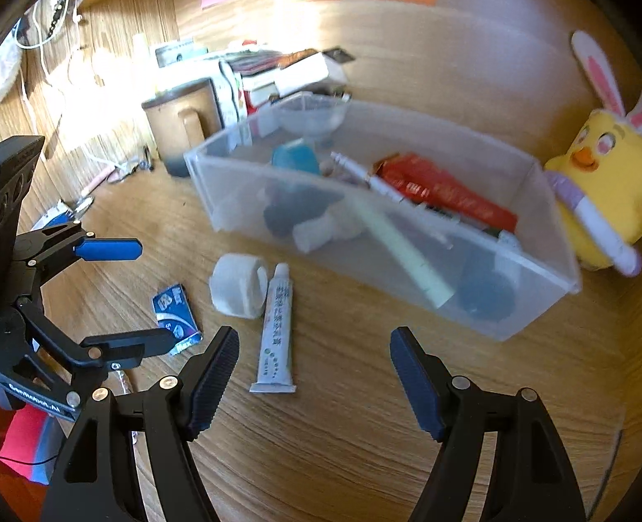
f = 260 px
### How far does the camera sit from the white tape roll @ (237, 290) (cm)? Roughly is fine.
13 cm

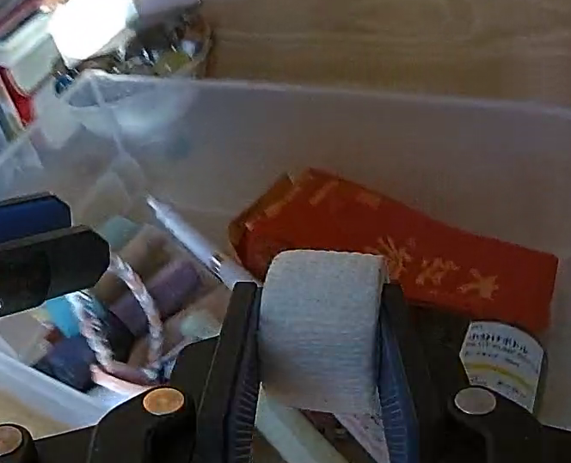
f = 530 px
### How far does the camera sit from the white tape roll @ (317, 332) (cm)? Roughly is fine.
11 cm

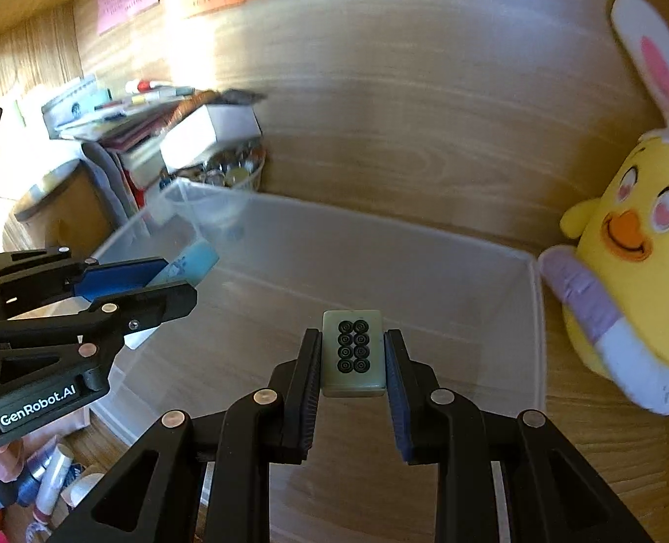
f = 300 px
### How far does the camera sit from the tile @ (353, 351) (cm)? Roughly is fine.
11 cm

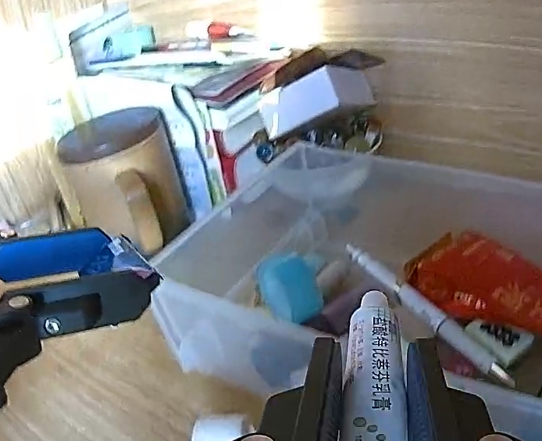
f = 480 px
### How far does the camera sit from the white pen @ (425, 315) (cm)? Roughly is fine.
26 cm

